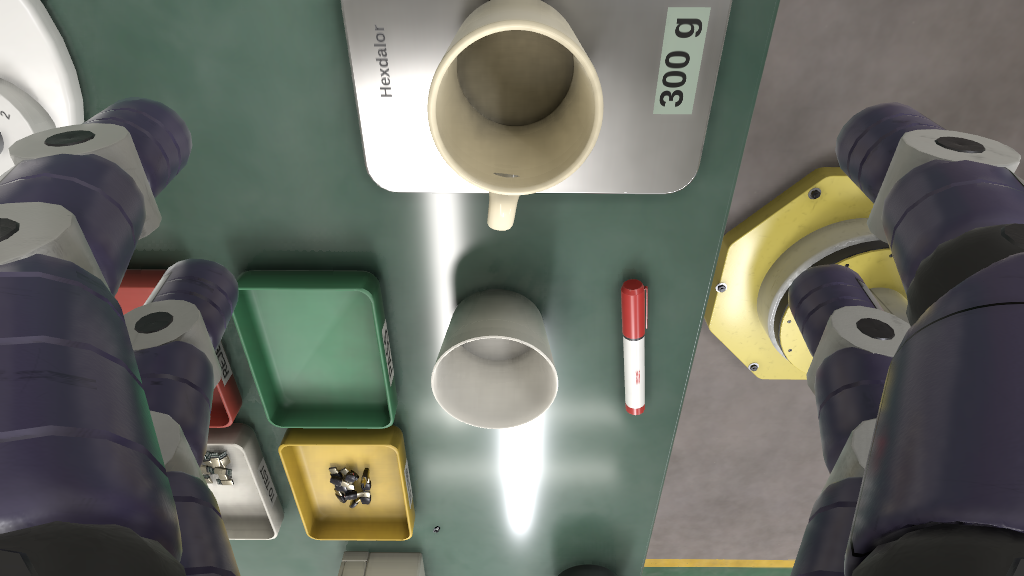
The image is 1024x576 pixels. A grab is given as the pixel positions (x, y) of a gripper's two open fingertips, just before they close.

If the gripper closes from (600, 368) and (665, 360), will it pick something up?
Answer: Yes

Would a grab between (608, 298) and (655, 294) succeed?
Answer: No

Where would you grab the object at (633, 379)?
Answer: [[609, 348], [654, 345]]

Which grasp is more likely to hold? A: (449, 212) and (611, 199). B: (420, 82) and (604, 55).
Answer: B

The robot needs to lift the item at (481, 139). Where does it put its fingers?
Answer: [[439, 50], [593, 60]]

